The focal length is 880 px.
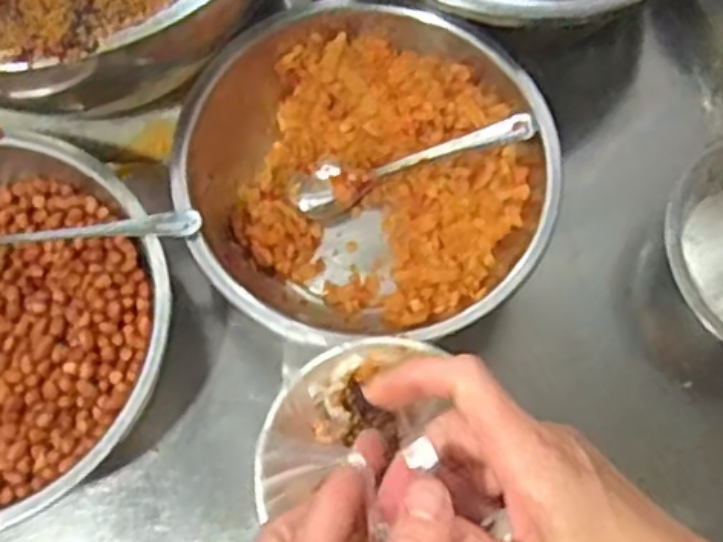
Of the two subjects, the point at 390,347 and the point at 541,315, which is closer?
the point at 390,347

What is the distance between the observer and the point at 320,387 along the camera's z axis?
1.508ft

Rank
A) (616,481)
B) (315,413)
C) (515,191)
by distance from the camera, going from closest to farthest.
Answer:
(616,481)
(315,413)
(515,191)

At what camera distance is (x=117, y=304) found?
1.593 feet

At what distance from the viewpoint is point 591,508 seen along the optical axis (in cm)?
29.6

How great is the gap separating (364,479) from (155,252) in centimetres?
19.3

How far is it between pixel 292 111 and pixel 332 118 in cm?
3.3

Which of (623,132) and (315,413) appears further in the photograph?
(623,132)

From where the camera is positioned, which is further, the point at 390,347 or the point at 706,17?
the point at 706,17

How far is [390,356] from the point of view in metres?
0.452

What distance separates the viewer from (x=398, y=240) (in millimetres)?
553

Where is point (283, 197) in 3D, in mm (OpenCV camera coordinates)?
(-49, -47, 553)

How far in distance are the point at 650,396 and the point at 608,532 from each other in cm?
26.3

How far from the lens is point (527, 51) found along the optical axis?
70.4 cm

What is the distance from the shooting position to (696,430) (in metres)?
0.530

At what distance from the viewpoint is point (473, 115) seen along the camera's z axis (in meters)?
0.527

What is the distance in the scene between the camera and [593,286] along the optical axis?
1.815ft

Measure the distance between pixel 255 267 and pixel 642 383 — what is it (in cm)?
24.8

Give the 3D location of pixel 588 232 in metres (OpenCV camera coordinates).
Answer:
(0.146, -0.025, 0.560)

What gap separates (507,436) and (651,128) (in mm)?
342

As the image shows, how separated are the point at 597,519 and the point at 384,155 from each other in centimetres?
30.5

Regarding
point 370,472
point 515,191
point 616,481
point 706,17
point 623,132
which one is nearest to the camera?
point 616,481

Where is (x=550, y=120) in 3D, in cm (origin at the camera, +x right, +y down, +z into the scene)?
(10.9, -8.7, 49.8)
